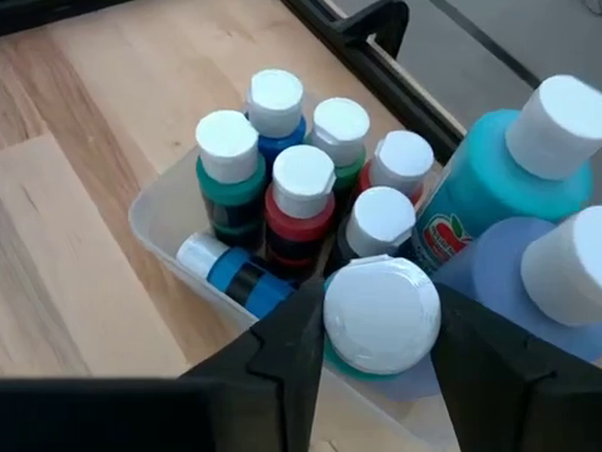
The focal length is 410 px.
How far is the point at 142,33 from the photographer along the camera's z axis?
35.0cm

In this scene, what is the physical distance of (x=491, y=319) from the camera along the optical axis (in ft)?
0.25

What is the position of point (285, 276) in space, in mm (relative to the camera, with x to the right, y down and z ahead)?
(-9, 29, 239)

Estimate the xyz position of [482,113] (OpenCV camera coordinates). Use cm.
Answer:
(70.6, -43.8, 152.9)

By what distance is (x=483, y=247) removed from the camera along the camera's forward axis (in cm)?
11.1

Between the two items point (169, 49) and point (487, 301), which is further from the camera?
point (169, 49)

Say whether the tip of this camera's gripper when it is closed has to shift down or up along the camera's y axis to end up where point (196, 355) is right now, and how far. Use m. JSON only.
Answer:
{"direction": "down", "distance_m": 0.054}

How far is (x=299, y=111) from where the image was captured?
197mm

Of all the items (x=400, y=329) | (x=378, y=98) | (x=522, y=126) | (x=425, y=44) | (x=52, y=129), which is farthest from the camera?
(x=425, y=44)

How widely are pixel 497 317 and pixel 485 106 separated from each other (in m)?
1.70

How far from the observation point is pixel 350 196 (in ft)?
0.72

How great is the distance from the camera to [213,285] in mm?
214

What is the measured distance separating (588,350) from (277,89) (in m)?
0.16

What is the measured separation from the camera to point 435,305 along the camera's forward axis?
3.48 inches

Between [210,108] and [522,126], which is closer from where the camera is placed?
[522,126]

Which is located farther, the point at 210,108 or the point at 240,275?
the point at 210,108

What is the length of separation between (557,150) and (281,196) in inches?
4.23

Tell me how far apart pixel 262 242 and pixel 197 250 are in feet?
0.13

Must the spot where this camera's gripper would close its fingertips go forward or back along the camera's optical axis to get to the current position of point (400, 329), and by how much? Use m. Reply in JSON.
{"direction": "back", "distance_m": 0.020}

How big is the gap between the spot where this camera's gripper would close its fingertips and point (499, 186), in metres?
0.06

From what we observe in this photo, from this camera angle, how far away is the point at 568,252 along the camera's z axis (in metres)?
0.09

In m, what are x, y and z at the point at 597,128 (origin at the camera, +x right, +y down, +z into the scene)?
(0.089, -0.029, 0.114)

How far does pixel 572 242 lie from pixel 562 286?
0.036 ft

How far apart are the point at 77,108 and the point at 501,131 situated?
0.29 m

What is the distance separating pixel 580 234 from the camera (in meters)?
0.09

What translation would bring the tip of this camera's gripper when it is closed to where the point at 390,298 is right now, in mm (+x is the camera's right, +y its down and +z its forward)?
(-1, -3, -18)

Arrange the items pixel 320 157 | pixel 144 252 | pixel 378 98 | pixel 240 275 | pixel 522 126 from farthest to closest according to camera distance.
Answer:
pixel 378 98 > pixel 144 252 > pixel 240 275 > pixel 320 157 > pixel 522 126
